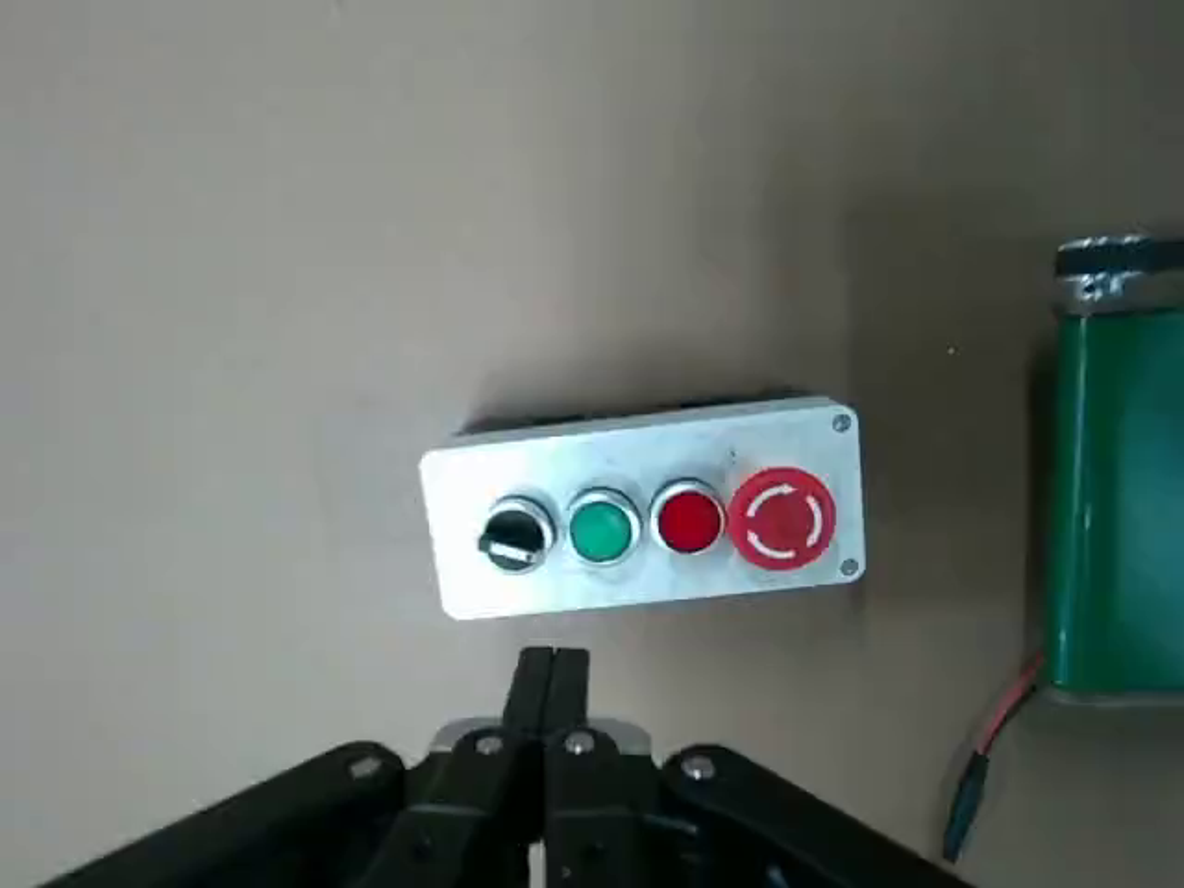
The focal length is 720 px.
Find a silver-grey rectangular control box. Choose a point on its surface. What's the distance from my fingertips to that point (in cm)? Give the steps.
Where the fingertips would meet: pixel (557, 687), depth ≈ 15.6 cm
Silver-grey rectangular control box: pixel (642, 509), depth ≈ 27.8 cm
Forward = object depth − fingertip depth = 27.8 − 15.6 = 12.2 cm
Right of the fingertips ≈ 2.7 cm
Down from the fingertips ≈ -2.9 cm
Distance = √(forward² + right² + down²) = √(12.2² + 2.7² + (-2.9)²) = 12.8 cm
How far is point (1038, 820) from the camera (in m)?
0.369
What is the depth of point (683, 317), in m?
0.331
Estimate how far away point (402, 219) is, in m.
0.329
